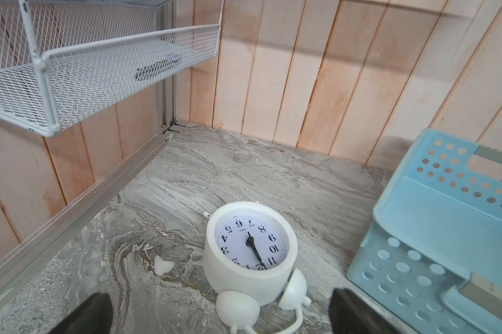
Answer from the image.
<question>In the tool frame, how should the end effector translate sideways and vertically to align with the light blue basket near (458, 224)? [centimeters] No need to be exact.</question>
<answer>Right 33 centimeters / down 13 centimeters</answer>
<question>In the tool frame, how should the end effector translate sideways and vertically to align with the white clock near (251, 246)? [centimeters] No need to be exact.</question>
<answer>Right 3 centimeters / down 8 centimeters</answer>
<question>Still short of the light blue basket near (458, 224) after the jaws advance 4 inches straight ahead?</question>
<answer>Yes</answer>
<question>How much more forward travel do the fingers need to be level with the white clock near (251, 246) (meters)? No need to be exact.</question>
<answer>0.10 meters</answer>
